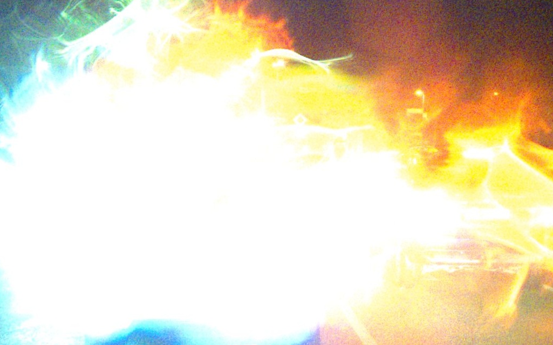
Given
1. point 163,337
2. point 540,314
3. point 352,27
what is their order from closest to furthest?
point 163,337, point 540,314, point 352,27

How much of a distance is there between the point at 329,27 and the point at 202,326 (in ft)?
148

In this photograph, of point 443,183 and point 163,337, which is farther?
point 443,183

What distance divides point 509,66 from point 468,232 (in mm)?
29723

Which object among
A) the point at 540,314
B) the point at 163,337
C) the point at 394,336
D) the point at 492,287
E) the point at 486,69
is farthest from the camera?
the point at 486,69

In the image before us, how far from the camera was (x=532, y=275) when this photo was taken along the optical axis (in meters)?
10.3

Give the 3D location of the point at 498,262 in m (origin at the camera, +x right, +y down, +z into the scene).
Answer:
(2.59, 1.00, 10.25)

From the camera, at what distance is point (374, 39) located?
50.0 m

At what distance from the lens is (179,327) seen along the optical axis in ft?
19.5

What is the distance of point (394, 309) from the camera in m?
9.51

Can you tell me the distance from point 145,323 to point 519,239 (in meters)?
5.64

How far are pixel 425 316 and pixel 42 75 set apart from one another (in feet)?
29.4

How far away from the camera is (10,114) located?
204 feet

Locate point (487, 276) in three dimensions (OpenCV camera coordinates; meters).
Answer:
(2.47, 1.17, 10.27)

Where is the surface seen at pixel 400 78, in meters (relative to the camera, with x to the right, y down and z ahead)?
(7.00, -5.08, 49.47)

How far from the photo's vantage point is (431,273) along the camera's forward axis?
10.3m

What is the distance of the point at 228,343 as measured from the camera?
599 centimetres

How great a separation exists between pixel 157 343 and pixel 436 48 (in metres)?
45.0

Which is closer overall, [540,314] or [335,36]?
[540,314]

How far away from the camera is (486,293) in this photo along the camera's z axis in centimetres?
1030

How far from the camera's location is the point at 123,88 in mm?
23782

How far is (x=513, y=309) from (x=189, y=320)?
5.08 meters

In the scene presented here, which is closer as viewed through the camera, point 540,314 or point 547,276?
point 540,314
